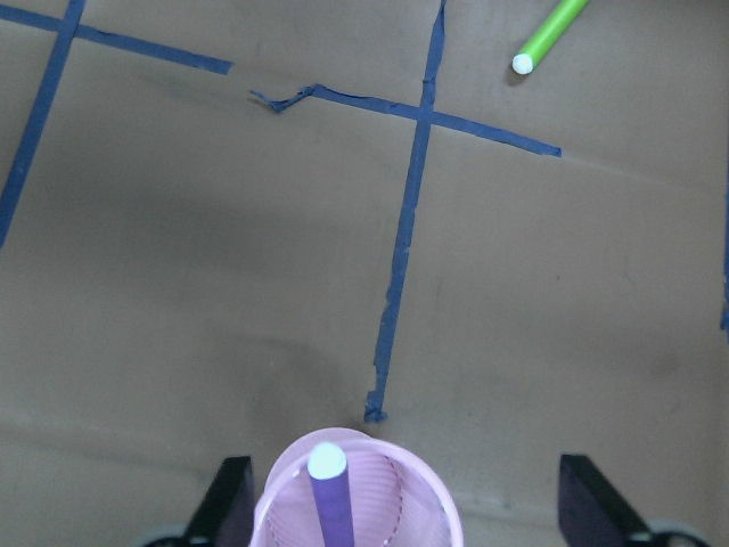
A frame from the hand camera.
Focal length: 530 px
Is pixel (609, 91) or pixel (260, 277) the nearer one? pixel (260, 277)
Along the viewing direction, how far away is pixel (223, 262) (cm)? Just the number. 36.1
Is pixel (243, 188) more than 79 centimeters from where the picture was taken? (Y/N) N
Now find how far pixel (243, 188) is from pixel (187, 375). (Unit: cm) Just the number. 13.3
What's the camera's distance to pixel (187, 375) (cm)? Just the number. 34.7
Give the depth of pixel (328, 409) relative to the camera. (Unit: cm) Just the number. 36.4
